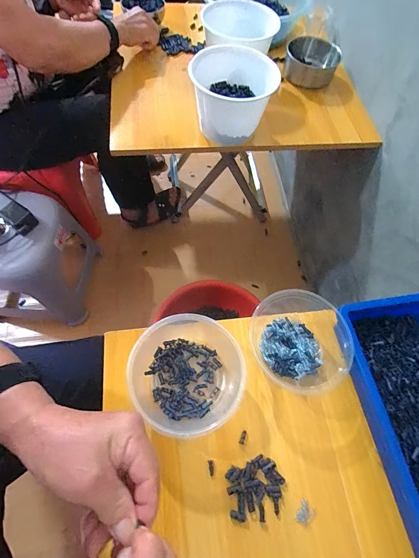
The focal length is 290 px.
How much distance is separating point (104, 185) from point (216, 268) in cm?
58.4

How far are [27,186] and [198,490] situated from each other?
89.4 centimetres

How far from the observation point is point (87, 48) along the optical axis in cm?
63.0

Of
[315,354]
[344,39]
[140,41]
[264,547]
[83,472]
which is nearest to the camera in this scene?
[83,472]

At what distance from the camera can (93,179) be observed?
47.60 inches

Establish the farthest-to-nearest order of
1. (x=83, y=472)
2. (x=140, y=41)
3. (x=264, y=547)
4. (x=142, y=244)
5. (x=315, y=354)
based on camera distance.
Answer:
(x=142, y=244) → (x=140, y=41) → (x=315, y=354) → (x=264, y=547) → (x=83, y=472)

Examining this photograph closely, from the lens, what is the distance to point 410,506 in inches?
13.16

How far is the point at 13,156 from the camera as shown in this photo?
2.715 feet

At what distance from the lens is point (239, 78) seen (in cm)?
63.3

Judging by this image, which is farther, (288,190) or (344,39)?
(288,190)

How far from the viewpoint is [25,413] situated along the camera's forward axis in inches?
9.14

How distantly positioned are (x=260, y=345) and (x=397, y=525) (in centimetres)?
26.5

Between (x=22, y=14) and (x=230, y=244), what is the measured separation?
81.7cm

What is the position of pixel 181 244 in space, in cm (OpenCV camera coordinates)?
(-10.6, -13.0, 110.4)

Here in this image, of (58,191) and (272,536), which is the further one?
(58,191)

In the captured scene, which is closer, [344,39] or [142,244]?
[344,39]

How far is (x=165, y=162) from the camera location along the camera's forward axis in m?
1.250

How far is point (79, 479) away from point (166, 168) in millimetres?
1221

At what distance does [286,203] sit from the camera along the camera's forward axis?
1231mm

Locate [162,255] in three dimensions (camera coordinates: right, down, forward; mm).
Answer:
(-175, -88, 1097)

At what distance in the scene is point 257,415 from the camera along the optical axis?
0.397 metres

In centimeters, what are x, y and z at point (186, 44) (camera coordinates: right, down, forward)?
(-6.3, -64.3, 80.2)

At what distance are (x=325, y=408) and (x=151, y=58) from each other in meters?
0.891
